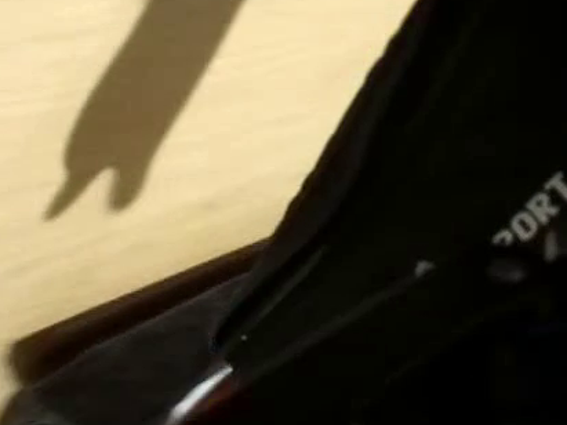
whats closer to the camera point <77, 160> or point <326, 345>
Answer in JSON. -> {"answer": "point <326, 345>"}
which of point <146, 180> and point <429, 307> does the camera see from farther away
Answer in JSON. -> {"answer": "point <146, 180>"}
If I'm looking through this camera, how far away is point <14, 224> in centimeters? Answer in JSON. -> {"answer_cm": 32.5}
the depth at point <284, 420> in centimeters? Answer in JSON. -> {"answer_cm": 9.9}
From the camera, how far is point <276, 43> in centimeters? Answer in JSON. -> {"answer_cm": 30.6}
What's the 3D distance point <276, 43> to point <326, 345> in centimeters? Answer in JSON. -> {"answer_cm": 20.7}
